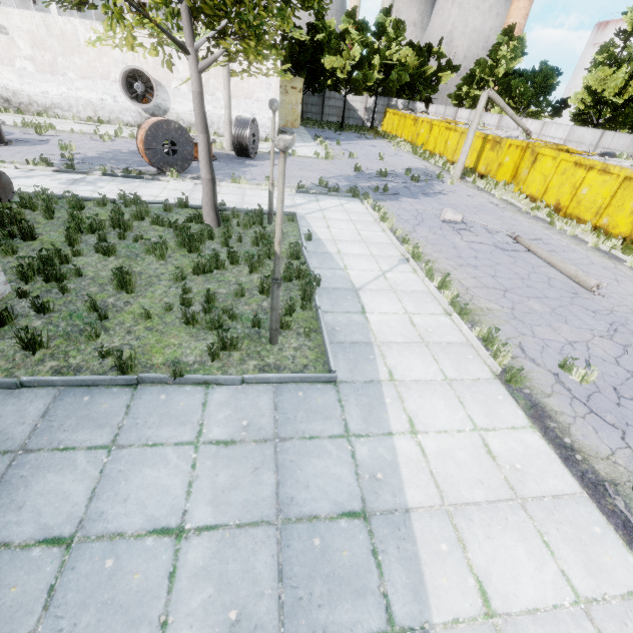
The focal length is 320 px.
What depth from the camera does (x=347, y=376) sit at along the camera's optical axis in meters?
5.40

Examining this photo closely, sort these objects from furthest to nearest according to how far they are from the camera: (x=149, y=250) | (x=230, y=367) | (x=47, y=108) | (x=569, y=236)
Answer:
(x=47, y=108) → (x=569, y=236) → (x=149, y=250) → (x=230, y=367)

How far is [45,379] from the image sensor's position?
4480 millimetres

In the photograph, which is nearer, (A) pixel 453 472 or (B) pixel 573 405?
(A) pixel 453 472

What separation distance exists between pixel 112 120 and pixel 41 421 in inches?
1001

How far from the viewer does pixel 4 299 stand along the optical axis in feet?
19.6

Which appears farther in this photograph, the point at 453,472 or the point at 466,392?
the point at 466,392

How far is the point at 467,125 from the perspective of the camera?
2641 cm

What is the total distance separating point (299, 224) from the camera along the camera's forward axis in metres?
10.5

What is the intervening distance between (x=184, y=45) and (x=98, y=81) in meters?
19.5

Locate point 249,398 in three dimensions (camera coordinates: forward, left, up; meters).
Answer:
(4.80, 1.00, -1.22)

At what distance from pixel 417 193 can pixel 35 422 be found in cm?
1705

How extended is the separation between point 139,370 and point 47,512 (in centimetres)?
205

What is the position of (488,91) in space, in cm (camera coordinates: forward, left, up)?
(1786, -956, 1252)

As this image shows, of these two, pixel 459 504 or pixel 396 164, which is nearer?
pixel 459 504

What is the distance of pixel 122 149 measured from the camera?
16806mm

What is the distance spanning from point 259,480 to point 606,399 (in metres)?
6.12

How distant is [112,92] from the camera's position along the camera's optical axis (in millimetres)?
21147

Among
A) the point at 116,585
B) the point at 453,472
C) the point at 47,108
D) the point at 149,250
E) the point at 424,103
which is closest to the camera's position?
the point at 116,585

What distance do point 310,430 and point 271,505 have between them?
1097mm

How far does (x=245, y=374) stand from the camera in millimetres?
5176

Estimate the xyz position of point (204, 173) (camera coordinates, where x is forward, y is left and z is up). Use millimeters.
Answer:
(9061, 3153, 4024)

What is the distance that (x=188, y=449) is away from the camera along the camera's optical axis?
13.3 feet
